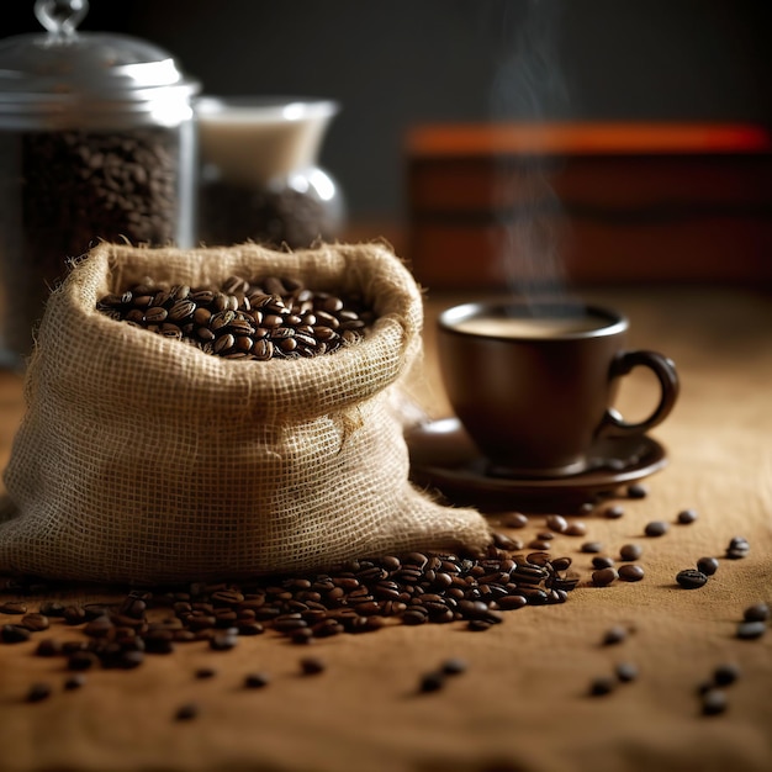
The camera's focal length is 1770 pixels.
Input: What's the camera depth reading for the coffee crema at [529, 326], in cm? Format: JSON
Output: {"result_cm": 83.9}
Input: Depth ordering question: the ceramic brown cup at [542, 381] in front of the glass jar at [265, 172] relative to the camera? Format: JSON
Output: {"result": true}
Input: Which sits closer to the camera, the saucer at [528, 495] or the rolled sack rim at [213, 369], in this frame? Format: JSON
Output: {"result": "rolled sack rim"}
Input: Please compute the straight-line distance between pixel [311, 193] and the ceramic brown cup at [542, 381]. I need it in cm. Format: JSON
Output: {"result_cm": 32.4}
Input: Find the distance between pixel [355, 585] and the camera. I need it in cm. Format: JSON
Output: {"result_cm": 70.5}
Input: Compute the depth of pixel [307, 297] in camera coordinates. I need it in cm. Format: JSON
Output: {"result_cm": 75.4}
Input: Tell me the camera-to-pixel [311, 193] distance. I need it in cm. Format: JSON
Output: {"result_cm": 106.4}
